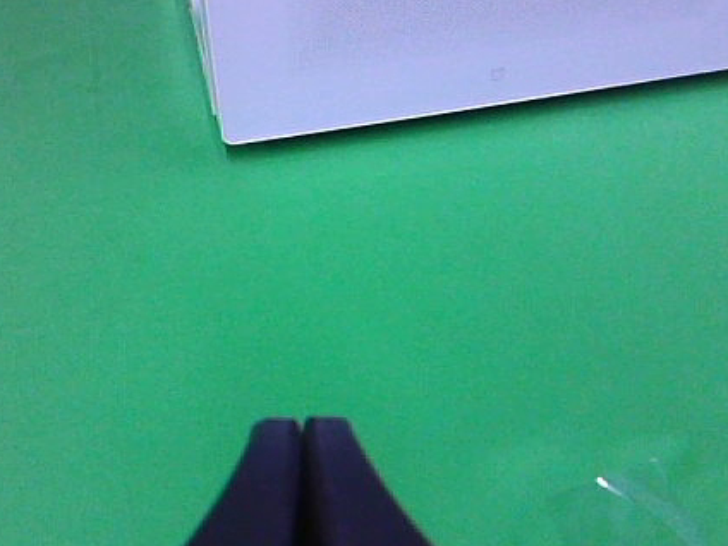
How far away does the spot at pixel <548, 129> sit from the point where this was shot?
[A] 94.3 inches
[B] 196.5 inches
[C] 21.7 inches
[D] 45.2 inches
C
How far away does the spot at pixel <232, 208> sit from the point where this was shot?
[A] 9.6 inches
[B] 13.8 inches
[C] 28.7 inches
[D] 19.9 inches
D
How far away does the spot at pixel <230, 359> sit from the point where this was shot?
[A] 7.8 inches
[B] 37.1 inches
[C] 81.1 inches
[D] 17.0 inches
D
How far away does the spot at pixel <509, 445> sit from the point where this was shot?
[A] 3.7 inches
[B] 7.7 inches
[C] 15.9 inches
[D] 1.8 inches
C
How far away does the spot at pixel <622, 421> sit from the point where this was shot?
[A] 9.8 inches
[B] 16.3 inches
B
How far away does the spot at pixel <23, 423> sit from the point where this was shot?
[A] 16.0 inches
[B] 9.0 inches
A
